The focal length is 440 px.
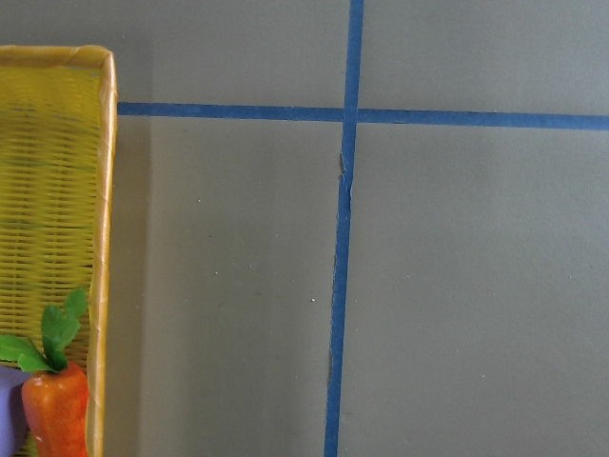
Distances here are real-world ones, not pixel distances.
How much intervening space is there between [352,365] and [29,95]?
12.22 inches

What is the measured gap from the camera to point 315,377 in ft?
1.106

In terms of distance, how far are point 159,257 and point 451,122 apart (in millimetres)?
244

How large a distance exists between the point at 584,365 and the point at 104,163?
36.1 cm

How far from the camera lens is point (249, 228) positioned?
1.110 feet

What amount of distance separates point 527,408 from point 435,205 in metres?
0.164

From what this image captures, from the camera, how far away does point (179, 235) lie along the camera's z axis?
13.50 inches

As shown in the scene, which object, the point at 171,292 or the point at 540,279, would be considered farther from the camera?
the point at 171,292

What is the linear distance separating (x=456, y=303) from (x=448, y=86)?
0.159 meters

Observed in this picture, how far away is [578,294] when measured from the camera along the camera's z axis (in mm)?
317

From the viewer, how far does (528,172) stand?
31.7 cm

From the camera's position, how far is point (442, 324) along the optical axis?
32.6 cm

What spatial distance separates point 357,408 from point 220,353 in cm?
11.3

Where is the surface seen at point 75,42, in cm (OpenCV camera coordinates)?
(-18.2, -14.6, 34.7)

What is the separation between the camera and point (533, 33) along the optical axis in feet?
1.029

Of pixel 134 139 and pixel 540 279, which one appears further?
pixel 134 139

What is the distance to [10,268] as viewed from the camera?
1.136 feet

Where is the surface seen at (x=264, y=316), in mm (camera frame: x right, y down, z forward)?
(-32, 69, 339)

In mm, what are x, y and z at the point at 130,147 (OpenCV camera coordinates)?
(-137, -63, 344)

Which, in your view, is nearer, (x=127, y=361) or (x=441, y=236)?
(x=441, y=236)

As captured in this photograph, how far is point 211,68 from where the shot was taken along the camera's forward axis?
337mm
